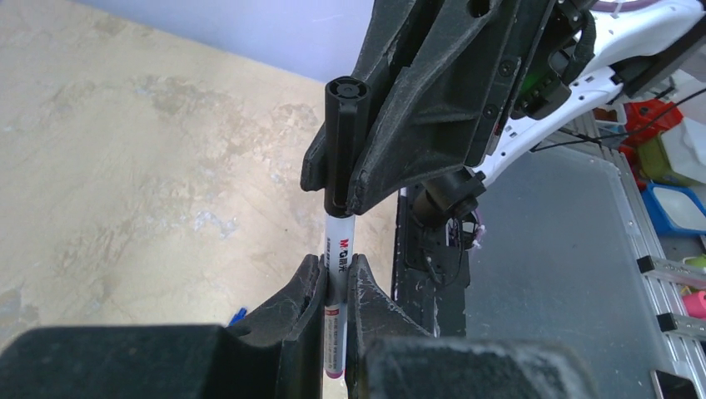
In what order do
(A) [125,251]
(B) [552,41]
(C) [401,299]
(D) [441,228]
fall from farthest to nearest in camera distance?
(D) [441,228] > (C) [401,299] > (A) [125,251] > (B) [552,41]

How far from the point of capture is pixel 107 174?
1.585 feet

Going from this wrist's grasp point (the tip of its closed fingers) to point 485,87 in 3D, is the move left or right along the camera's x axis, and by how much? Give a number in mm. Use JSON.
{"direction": "right", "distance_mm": 58}

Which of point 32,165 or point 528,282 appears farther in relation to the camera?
point 528,282

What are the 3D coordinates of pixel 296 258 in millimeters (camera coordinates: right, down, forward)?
(-86, 77, 505)

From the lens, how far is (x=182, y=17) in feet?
2.16

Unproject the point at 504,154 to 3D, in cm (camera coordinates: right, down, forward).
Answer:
(18.8, -6.3, 45.6)

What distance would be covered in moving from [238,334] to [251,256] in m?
0.44

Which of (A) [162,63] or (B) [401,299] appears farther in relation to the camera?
(A) [162,63]

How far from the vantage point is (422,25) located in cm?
12.4

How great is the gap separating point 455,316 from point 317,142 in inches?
19.03

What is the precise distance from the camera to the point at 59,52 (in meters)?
0.56

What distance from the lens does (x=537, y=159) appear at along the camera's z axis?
31.03 inches

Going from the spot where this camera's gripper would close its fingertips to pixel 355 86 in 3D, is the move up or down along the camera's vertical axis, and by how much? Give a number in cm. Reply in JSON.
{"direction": "up", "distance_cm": 5.6}

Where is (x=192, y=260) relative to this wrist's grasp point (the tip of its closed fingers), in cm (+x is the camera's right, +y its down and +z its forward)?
(-20.6, 5.0, 31.2)

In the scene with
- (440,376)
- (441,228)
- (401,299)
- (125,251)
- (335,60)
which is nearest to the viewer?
(440,376)

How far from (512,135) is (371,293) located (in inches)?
16.20

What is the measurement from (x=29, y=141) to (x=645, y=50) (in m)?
0.73

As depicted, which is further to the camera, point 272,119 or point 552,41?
point 272,119

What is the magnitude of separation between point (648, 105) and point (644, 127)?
14.4 centimetres

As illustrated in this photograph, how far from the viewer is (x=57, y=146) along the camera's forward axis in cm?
48.2

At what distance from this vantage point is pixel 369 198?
10.9 centimetres

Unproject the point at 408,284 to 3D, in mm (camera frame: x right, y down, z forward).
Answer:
(75, 121, 533)

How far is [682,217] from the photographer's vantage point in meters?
2.13

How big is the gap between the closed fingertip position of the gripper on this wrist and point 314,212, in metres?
0.41

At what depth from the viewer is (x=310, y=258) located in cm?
13.5

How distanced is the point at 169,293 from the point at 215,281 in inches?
2.10
